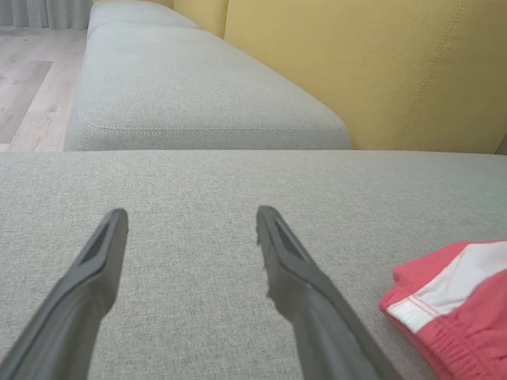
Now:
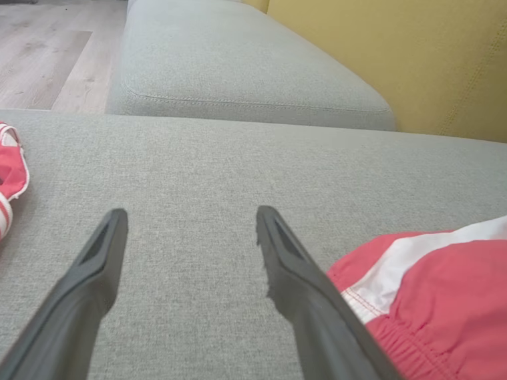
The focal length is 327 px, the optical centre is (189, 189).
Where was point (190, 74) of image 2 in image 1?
[148, 104]
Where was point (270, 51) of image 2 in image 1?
[226, 76]
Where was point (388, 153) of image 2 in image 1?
[343, 175]
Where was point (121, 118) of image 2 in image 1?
[75, 156]
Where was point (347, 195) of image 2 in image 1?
[305, 223]
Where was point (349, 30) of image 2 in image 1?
[300, 52]
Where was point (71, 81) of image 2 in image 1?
[32, 112]
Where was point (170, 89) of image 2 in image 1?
[128, 120]
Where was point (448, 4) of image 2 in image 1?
[389, 25]
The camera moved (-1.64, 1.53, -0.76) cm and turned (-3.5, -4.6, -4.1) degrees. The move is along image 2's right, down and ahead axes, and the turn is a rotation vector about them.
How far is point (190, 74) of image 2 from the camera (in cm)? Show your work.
In image 1: (148, 104)
Lens distortion: small
With the camera's turn undone = (148, 104) rotated by (3.5, 4.6, 4.1) degrees = (181, 81)
Shift in x = 181 - 190 = -9 px, too small to triangulate
Depth ≈ 59.4 cm
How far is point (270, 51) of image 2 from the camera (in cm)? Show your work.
In image 1: (226, 76)
Lens distortion: small
With the camera's turn undone = (226, 76) rotated by (3.5, 4.6, 4.1) degrees = (263, 55)
Shift in x = 263 - 270 = -7 px, too small to triangulate
Depth ≈ 73.1 cm
